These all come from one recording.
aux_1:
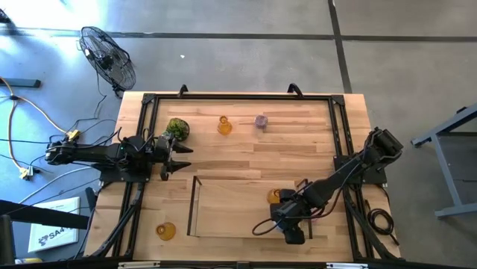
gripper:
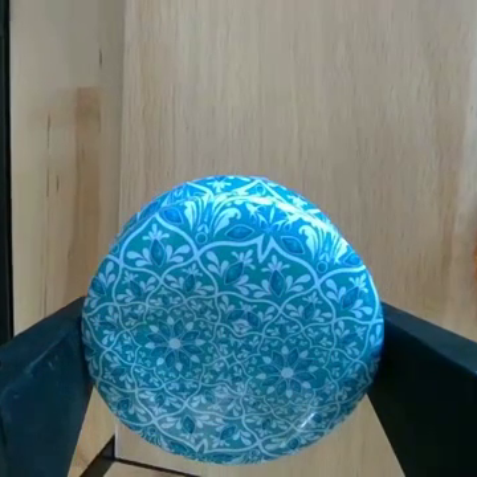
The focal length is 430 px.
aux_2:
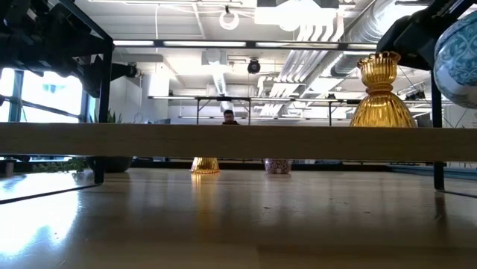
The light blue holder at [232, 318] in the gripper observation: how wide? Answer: Close to 5.7 centimetres.
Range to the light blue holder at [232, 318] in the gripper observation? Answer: I'd estimate 8.0 centimetres.
